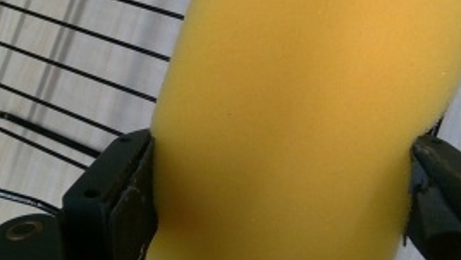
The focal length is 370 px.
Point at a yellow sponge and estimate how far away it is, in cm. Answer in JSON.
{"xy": [338, 14], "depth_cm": 9.0}
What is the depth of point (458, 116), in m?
0.155
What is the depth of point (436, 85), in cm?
9.2
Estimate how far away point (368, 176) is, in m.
0.092
